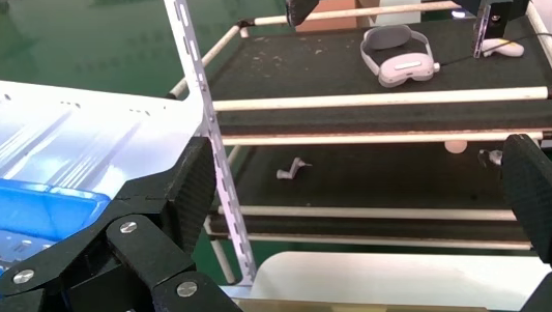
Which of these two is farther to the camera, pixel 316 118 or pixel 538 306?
pixel 316 118

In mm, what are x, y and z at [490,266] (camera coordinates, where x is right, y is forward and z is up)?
(359, 729, -187)

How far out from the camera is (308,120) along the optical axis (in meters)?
1.18

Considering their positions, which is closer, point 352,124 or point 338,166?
point 352,124

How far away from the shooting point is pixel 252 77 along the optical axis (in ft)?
4.61

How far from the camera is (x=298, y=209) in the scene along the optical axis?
144.8 centimetres

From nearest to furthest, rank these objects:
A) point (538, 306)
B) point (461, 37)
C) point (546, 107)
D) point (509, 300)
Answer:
1. point (538, 306)
2. point (509, 300)
3. point (546, 107)
4. point (461, 37)

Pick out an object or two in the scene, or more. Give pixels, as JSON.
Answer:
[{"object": "black cart", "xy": [372, 88]}]

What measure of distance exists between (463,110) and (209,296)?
1.07 meters

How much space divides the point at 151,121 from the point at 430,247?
976 millimetres

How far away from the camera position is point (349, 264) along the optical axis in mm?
766

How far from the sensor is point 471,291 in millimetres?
698

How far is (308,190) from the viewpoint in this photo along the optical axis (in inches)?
60.17

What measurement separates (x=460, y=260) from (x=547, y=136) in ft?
1.45

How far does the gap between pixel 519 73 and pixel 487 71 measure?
0.08 m

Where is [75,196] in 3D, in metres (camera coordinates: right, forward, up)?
(-0.189, 0.458, -0.038)

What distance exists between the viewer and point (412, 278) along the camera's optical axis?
731mm

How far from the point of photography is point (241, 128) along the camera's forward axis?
124.7 cm
